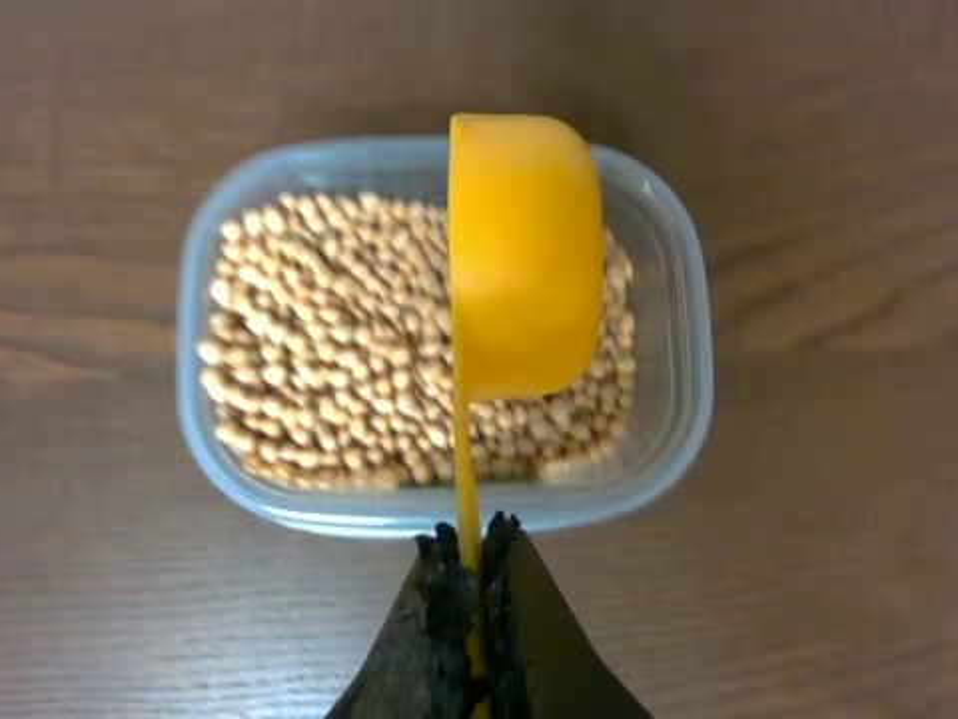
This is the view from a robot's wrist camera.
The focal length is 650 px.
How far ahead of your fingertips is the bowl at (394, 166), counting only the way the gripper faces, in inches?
It's 5.5 in.
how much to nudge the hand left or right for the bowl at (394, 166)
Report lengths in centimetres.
Around 2.1 cm to the left.
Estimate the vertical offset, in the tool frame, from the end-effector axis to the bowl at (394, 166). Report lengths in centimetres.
Move the gripper 4.0 cm up.
